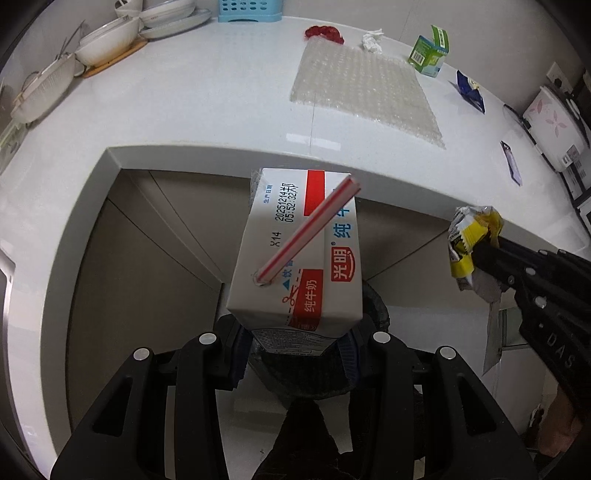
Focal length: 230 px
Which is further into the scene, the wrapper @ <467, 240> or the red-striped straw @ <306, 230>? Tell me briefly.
The wrapper, I'd say.

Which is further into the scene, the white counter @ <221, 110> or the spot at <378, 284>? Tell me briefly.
The spot at <378, 284>, I'd say.

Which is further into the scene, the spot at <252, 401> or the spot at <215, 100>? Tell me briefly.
The spot at <252, 401>, I'd say.

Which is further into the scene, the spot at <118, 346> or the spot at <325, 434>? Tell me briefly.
The spot at <325, 434>, I'd say.

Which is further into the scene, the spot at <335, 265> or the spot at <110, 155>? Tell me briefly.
The spot at <110, 155>, I'd say.

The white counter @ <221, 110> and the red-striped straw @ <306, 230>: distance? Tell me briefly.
Looks like 7.2 inches.

